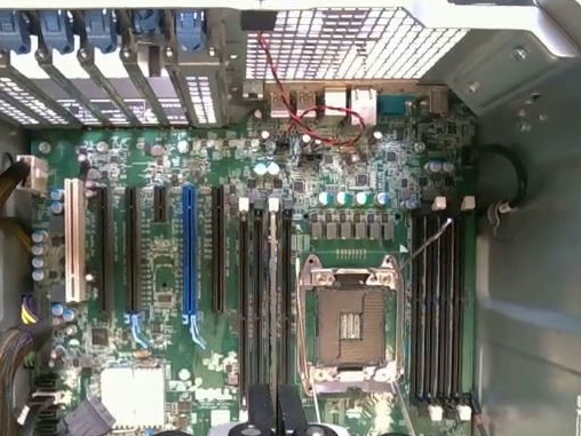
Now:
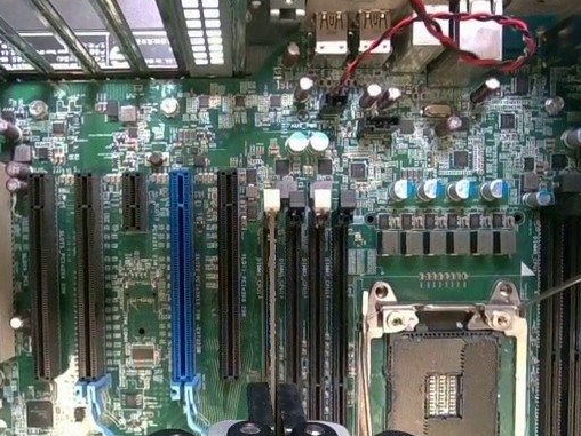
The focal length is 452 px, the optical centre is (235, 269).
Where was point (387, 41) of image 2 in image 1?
[312, 111]
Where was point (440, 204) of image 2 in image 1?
[349, 207]
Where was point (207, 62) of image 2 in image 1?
[205, 121]
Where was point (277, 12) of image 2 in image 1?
[246, 95]
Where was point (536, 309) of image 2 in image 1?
[409, 273]
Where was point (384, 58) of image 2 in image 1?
[313, 118]
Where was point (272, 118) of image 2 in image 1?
[246, 153]
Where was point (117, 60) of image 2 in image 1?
[150, 116]
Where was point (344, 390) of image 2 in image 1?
[289, 322]
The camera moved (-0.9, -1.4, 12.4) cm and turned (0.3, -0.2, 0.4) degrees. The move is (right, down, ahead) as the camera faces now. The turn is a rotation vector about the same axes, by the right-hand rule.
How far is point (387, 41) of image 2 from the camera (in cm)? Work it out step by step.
In image 1: (312, 111)
Lens distortion: small
With the camera's turn undone = (312, 111) rotated by (-0.3, 0.2, -0.4) degrees = (312, 113)
Parallax in x = 312 - 387 = -75 px
Pixels from centre = 312 - 235 = 77 px
Depth = (focal length * move right - pixels from centre * move ahead) / parallax = (452 * (-0.9) - 77 * 12.4) / (-75) = (-406.8 - 954.8) / (-75) = -1361.6 / (-75) = 18.2 cm
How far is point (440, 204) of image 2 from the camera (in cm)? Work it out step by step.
In image 1: (349, 207)
Lens distortion: small
With the camera's turn undone = (349, 207) rotated by (-0.3, 0.2, -0.4) degrees = (350, 209)
Parallax in x = 350 - 440 = -90 px
Pixels from centre = 350 - 235 = 115 px
Depth = (focal length * move right - pixels from centre * move ahead) / parallax = (452 * (-0.9) - 115 * 12.4) / (-90) = (-406.8 - 1426) / (-90) = -1832.8 / (-90) = 20.4 cm
